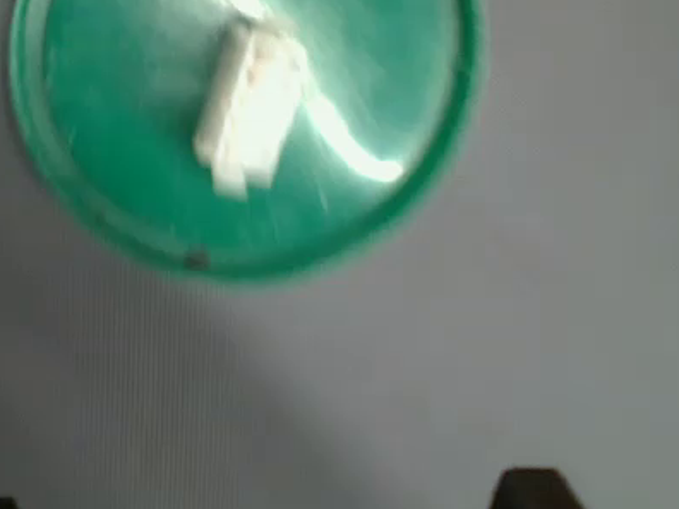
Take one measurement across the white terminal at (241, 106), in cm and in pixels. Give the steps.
Real size ≈ 1.7 cm
Endpoints: (208, 96), (293, 123)
Size in the image = sqrt((293 - 208)^2 + (123 - 96)^2) = 89 px
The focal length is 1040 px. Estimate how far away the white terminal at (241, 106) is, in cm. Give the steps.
Depth = focal length * real size / size in the image = 1040 * 1.7 / 89 = 19.9 cm
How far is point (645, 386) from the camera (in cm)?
23.7
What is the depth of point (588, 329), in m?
0.232
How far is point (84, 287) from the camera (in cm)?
21.1
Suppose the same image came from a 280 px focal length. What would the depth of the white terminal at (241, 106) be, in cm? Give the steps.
Depth = focal length * real size / size in the image = 280 * 1.7 / 89 = 5.3 cm
